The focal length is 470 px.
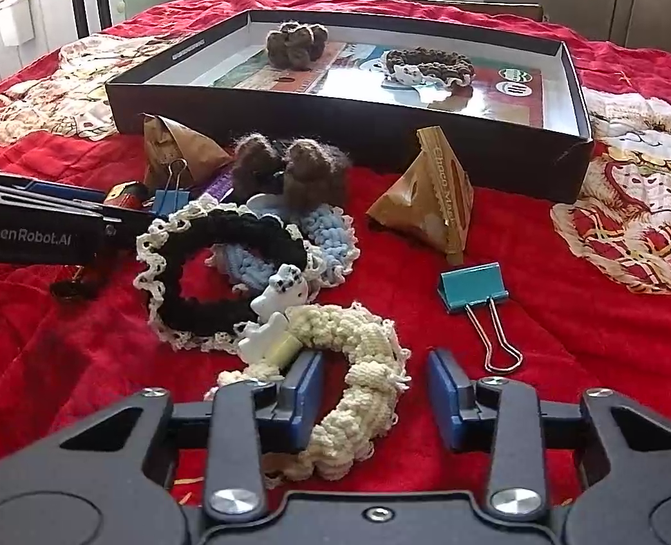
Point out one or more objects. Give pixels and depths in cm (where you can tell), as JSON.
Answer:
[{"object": "brown scrunchie", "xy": [433, 66], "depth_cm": 33.6}, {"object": "blue scrunchie", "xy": [317, 240]}, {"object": "pyramid-shaped packet", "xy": [433, 201], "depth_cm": 20.4}, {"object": "teal binder clip", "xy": [474, 288], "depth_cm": 19.0}, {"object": "black box", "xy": [381, 124], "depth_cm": 25.0}, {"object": "fuzzy brown hair clip", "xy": [291, 169], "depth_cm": 21.4}]

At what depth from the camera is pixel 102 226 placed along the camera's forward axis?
165mm

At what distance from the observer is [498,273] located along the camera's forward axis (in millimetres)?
192

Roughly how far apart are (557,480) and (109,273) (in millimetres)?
200

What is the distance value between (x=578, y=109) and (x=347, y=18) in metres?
0.256

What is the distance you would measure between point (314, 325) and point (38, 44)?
10.115 ft

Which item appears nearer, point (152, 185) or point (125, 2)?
point (152, 185)

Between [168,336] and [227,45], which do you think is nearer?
[168,336]

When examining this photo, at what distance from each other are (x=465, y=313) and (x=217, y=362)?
98mm

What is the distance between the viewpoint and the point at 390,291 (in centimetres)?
19.9

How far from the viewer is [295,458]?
0.394 feet

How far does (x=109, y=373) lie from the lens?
16.6 cm

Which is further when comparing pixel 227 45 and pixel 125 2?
pixel 125 2

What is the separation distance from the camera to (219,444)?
0.238ft

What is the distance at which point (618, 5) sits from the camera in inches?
40.93

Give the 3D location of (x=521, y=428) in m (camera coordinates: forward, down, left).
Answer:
(0.074, 0.027, -0.031)

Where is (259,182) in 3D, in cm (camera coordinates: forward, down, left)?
(23.1, -4.4, 3.8)

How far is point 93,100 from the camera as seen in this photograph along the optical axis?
1.266 feet
